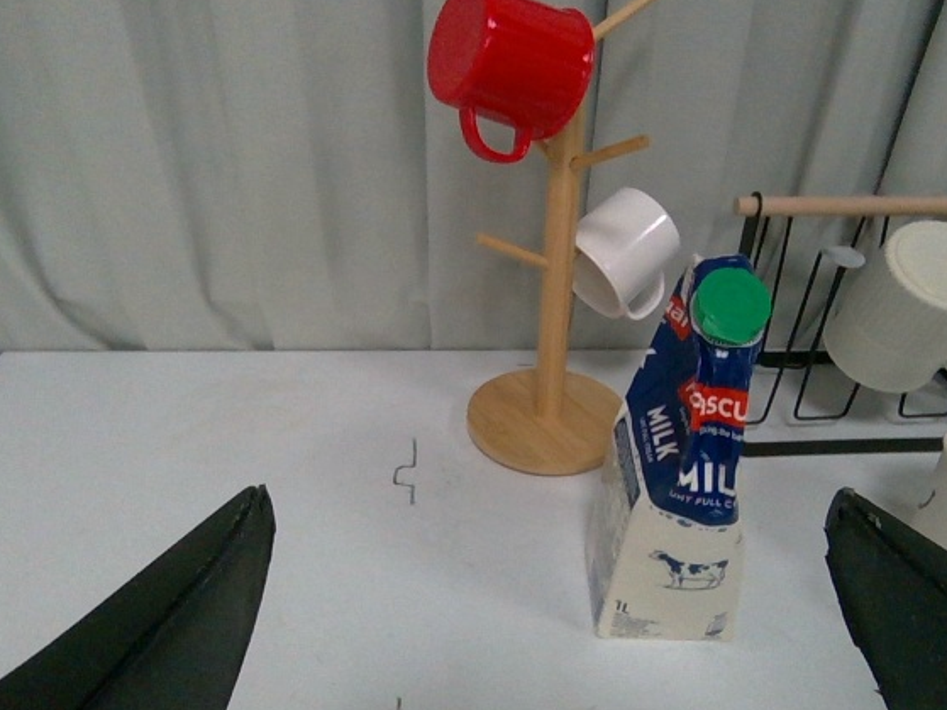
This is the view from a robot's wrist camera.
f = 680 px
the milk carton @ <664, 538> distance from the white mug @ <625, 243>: 21.4 centimetres
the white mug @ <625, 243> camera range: 45.1 centimetres
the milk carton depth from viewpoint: 30.5 centimetres
